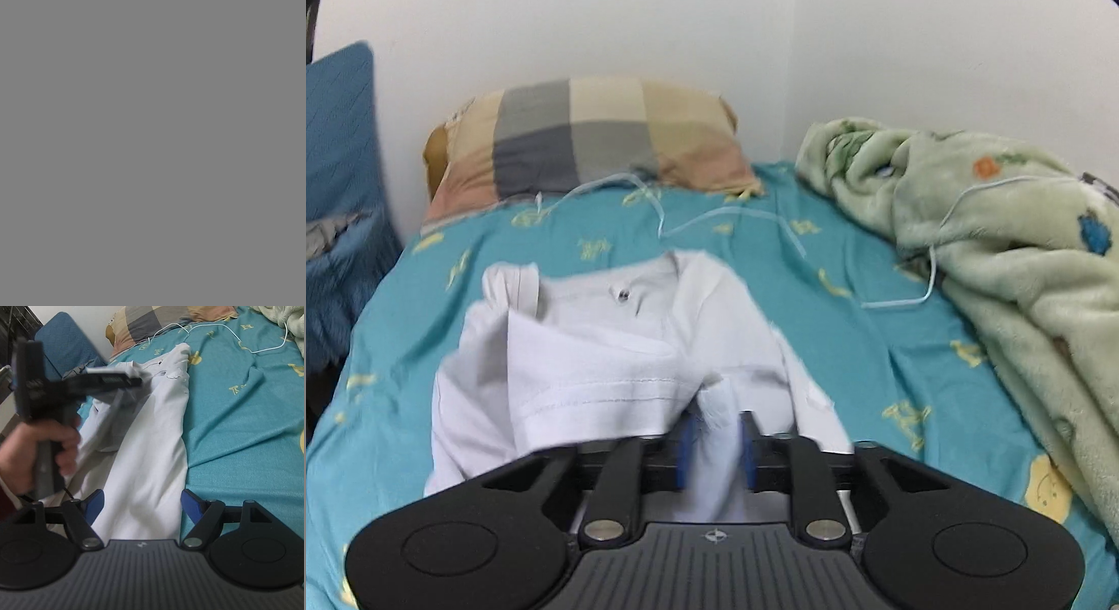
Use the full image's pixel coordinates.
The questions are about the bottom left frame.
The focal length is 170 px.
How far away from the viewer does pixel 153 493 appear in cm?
17.8

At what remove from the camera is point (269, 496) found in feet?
0.459

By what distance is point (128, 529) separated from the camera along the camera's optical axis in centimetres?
16.4

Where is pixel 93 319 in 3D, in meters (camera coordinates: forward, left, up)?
(0.864, 0.392, 0.961)

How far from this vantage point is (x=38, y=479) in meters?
0.158

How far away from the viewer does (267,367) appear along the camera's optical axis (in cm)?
26.1

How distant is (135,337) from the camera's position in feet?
2.295

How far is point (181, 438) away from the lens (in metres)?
0.235

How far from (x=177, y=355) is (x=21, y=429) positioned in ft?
1.117

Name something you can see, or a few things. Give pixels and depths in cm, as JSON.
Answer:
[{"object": "blue padded chair", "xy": [62, 355], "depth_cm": 104.6}, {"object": "shirt", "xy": [152, 455], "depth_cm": 19.9}]

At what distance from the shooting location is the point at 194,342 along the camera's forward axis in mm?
425

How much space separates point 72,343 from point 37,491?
1.314 m

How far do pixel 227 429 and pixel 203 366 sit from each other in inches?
8.20

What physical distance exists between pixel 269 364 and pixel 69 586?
1.392 ft

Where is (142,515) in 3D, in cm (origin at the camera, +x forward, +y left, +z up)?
(16.9, 0.9, -5.9)

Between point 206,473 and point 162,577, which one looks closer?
point 162,577

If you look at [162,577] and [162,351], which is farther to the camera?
[162,351]

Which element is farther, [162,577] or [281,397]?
[281,397]
